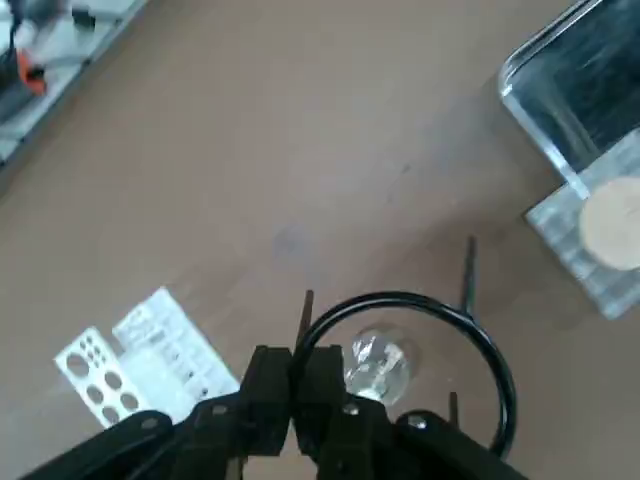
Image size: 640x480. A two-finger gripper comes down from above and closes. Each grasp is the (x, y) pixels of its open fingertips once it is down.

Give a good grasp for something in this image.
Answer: [[452, 270], [485, 272]]

